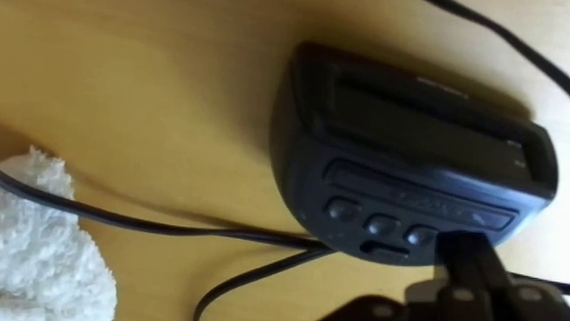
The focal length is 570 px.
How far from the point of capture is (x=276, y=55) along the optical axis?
191mm

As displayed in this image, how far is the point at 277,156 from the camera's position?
184 mm

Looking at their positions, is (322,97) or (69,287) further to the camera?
(69,287)

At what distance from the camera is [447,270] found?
0.141m

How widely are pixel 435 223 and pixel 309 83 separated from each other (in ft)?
0.205

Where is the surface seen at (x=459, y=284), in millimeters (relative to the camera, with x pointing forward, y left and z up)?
(124, -39, -28)

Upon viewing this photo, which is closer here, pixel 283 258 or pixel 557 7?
pixel 557 7

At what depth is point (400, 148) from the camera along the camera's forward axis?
16.9 centimetres

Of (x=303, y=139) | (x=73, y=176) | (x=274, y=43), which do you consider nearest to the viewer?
(x=303, y=139)

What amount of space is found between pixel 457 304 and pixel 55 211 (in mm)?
145

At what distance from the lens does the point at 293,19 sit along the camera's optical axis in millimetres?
184

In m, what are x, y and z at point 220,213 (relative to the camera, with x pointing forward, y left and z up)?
(0.235, 0.026, -0.022)

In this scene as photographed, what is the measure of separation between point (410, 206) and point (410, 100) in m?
0.035

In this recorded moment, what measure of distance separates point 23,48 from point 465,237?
0.146 meters

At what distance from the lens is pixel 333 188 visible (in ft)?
0.577

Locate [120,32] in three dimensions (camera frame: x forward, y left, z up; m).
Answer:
(0.187, 0.050, 0.039)

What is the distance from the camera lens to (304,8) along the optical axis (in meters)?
0.181

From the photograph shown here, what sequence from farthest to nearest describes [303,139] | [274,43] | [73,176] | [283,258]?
[283,258], [73,176], [274,43], [303,139]

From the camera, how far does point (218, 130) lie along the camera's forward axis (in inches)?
8.26

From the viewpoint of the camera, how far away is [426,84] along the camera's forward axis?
0.187 meters

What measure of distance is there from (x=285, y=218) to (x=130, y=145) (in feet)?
0.218

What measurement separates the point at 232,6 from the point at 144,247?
115mm
